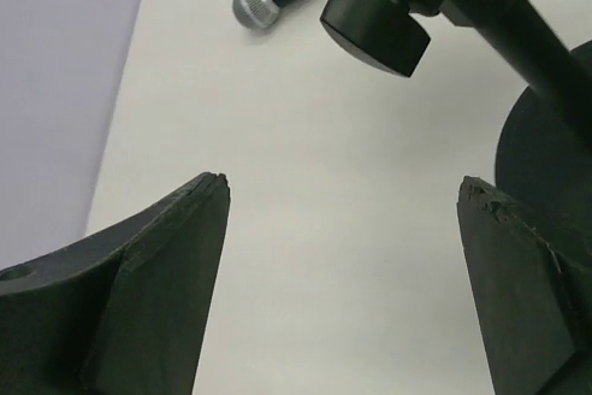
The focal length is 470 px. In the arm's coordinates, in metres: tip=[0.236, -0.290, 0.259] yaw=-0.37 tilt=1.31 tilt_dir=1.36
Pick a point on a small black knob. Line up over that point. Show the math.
Small black knob: pixel (367, 22)
Going straight down, the gripper lands at: (518, 261)
Gap right in the image ≈ 0.036 m (as if seen from straight overhead; perspective puts the point's pixel left of the landing spot)
Gap up in the image ≈ 0.019 m
Image right, in the arm's axes = (cos(yaw), sin(yaw)) = (cos(-0.37), sin(-0.37)) = (0.932, -0.362)
Image up, in the arm's axes = (-sin(yaw), cos(yaw)) = (0.362, 0.932)
Move = gap right × image right + gap up × image up = 0.036 × (0.932, -0.362) + 0.019 × (0.362, 0.932) = (0.040, 0.005) m
Target = tip + move = (0.236, -0.290) + (0.040, 0.005) = (0.276, -0.285) m
Distance to move = √(0.040² + 0.005²) = 0.040 m
Lined up before moving (within 0.02 m)? 0.040 ≥ 0.02, so no
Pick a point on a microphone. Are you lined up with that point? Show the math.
Microphone: pixel (258, 4)
Going straight down, the gripper lands at: (518, 261)
Gap right in the image ≈ -0.225 m
Gap up in the image ≈ 0.279 m
Image right, in the arm's axes = (cos(yaw), sin(yaw)) = (cos(-0.37), sin(-0.37)) = (0.932, -0.362)
Image up, in the arm's axes = (-sin(yaw), cos(yaw)) = (0.362, 0.932)
Move = gap right × image right + gap up × image up = -0.225 × (0.932, -0.362) + 0.279 × (0.362, 0.932) = (-0.109, 0.341) m
Target = tip + move = (0.236, -0.290) + (-0.109, 0.341) = (0.127, 0.051) m
Distance to move = √((-0.109)² + 0.341²) = 0.358 m
Lined up (within 0.02 m)? 0.358 ≥ 0.02, so no
